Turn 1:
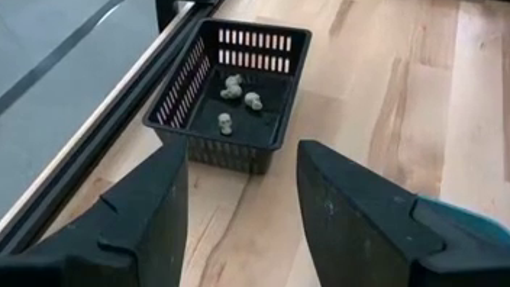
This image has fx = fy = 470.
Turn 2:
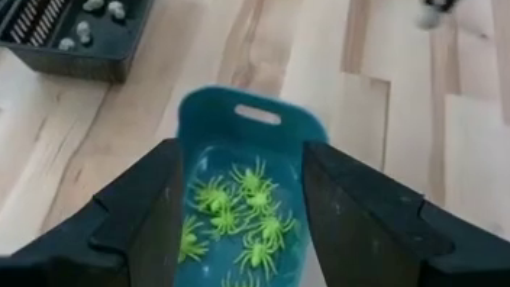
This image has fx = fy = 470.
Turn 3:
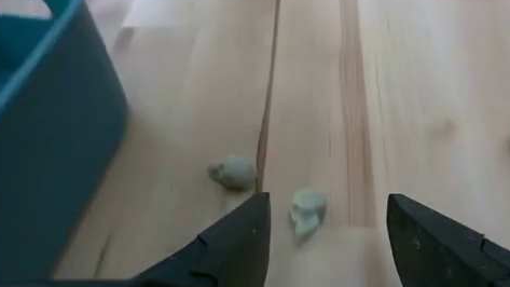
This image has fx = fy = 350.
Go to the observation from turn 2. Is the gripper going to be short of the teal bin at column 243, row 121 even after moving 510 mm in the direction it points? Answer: Nope.
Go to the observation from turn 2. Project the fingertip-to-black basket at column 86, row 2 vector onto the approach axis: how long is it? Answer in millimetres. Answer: Something like 367 mm.
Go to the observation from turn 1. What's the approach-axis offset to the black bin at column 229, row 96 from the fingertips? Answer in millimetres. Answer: The black bin at column 229, row 96: 323 mm.
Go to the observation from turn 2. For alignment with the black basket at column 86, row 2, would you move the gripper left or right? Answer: Left, I think.
